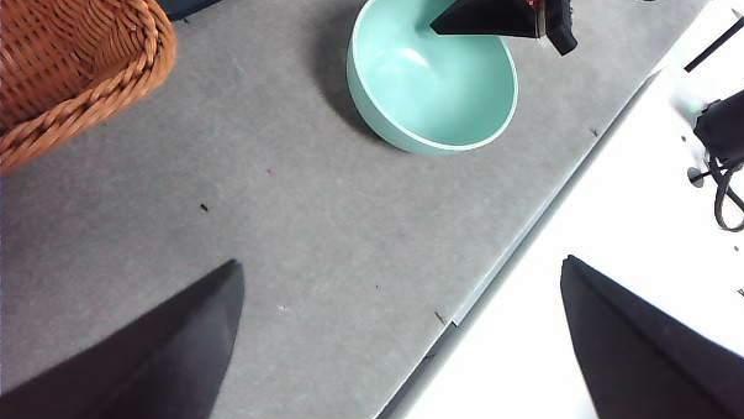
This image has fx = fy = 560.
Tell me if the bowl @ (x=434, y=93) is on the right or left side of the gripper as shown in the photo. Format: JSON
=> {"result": "right"}
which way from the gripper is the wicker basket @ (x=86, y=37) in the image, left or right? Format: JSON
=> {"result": "left"}
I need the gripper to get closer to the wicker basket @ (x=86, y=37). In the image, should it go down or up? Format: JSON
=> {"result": "up"}
